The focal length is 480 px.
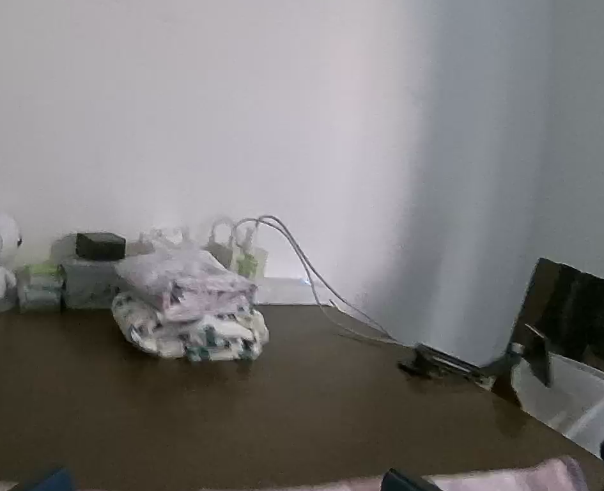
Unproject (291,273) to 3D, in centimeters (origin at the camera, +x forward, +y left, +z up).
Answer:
(85.6, 1.8, -5.0)

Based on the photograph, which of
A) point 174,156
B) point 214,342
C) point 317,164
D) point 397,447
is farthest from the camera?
point 317,164

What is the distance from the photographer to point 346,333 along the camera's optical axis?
2.271 ft

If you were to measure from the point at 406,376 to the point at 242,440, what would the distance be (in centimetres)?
27.8

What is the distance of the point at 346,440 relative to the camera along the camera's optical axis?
1.241ft

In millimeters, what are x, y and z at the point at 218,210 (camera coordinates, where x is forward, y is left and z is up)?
(761, 132, 58)

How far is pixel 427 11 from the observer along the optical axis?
3.069 ft

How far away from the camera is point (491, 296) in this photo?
4.101 ft

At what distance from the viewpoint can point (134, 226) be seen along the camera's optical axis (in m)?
0.69

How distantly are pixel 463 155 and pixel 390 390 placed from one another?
72.9 centimetres

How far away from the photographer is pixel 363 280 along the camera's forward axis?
965 millimetres

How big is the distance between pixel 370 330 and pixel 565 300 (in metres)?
0.48

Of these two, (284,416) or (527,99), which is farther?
(527,99)

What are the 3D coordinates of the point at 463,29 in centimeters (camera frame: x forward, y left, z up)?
(100.4, -38.7, 52.4)

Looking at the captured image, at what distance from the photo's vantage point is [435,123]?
998 millimetres

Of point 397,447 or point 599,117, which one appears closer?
point 397,447

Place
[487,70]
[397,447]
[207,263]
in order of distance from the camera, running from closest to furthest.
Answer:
1. [397,447]
2. [207,263]
3. [487,70]

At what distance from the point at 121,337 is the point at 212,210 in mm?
297

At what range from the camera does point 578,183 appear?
1150mm

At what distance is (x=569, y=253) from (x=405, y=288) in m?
0.53

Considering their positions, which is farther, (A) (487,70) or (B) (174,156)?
(A) (487,70)

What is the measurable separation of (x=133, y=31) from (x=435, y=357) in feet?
2.04

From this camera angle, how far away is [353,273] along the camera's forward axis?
94.8 cm
